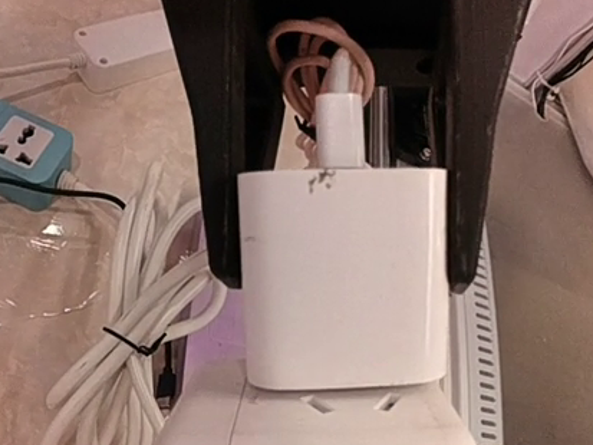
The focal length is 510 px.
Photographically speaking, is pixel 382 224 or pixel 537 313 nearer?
pixel 382 224

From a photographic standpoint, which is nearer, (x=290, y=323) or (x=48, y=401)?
(x=290, y=323)

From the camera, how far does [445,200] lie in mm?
93

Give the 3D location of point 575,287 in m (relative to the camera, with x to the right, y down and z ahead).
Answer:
(0.323, 0.071, 0.525)

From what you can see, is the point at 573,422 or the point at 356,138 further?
the point at 573,422

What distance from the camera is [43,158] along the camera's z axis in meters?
0.294

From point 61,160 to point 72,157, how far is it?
35 mm

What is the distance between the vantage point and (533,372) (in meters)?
0.423

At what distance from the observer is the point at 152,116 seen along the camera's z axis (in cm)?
38.5

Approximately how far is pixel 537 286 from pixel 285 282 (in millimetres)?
477

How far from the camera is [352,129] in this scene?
0.100 metres

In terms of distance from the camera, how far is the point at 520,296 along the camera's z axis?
46.8 cm

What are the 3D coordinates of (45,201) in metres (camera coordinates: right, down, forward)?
(-0.163, -0.016, 0.303)

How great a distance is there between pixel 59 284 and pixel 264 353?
0.781 feet

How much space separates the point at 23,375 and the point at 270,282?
229mm

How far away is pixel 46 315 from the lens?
0.897 ft

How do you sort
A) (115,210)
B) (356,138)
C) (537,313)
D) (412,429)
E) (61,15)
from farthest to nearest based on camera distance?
(537,313)
(61,15)
(115,210)
(356,138)
(412,429)

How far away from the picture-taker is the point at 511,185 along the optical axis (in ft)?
1.853

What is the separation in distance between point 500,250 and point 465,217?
1.423 ft

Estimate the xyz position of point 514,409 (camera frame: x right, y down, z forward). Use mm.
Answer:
(189, 159, 389)

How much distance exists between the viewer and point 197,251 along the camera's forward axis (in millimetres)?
339

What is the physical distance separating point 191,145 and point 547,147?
0.530 m

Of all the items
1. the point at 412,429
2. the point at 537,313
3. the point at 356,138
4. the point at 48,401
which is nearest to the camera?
the point at 412,429
